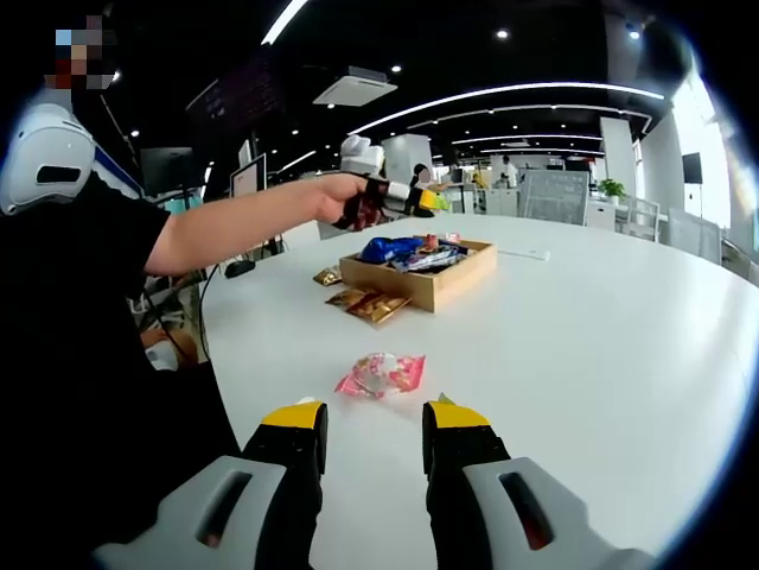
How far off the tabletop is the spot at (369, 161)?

203 mm

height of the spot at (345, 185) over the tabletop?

169 mm

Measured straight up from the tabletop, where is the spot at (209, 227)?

154 mm

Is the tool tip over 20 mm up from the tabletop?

yes

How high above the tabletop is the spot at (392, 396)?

0 mm

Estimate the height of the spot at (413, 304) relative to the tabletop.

0 mm

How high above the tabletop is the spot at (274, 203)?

162 mm

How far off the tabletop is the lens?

150 mm

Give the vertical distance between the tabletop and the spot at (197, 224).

164 mm

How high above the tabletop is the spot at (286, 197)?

167 mm

